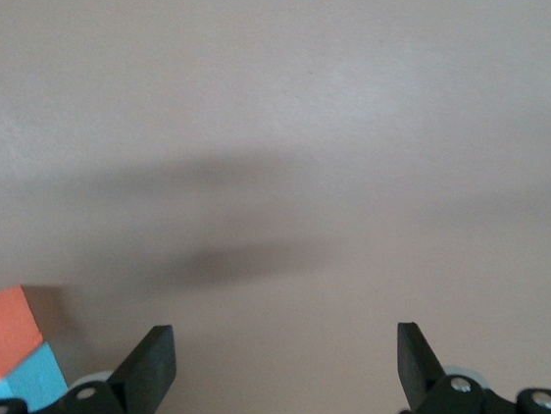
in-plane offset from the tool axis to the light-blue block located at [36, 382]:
24.4 centimetres to the left / 13.9 centimetres down
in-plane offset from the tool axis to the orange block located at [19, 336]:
26.0 centimetres to the left / 9.6 centimetres down
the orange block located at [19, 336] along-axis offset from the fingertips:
17.8 centimetres
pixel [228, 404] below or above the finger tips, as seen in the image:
below
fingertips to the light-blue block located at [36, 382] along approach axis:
17.5 centimetres
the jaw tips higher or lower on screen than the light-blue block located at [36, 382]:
higher
